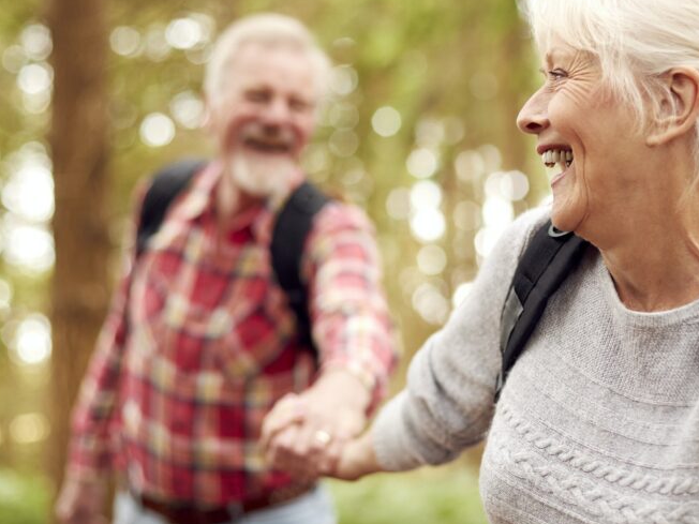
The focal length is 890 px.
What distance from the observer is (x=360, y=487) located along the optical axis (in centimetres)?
1120

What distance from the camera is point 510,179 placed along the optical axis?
32.2 feet

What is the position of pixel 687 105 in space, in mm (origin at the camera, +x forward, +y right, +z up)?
(1677, 650, 301)

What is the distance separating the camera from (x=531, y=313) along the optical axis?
193cm

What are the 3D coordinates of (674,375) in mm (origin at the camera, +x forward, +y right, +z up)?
(1696, 627, -219)

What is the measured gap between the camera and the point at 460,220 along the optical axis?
16.2m

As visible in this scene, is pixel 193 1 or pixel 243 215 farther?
pixel 193 1

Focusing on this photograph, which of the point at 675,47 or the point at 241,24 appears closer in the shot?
the point at 675,47

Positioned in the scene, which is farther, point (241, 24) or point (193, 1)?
point (193, 1)

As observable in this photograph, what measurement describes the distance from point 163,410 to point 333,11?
6.16 m

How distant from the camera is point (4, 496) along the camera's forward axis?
27.6ft

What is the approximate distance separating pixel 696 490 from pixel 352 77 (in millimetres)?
9712

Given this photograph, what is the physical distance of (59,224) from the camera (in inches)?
223

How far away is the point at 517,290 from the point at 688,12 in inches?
27.0

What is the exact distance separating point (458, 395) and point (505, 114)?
25.8 feet

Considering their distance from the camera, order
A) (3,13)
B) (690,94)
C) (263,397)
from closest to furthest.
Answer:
(690,94) < (263,397) < (3,13)

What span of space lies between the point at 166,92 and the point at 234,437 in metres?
5.94

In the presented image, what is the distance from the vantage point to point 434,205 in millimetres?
14995

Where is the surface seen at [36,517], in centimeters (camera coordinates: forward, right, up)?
(828, -282, -230)

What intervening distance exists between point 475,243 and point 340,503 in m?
4.24

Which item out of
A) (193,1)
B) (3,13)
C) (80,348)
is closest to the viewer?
(80,348)

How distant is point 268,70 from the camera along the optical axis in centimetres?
347

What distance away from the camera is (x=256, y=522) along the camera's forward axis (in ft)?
10.4
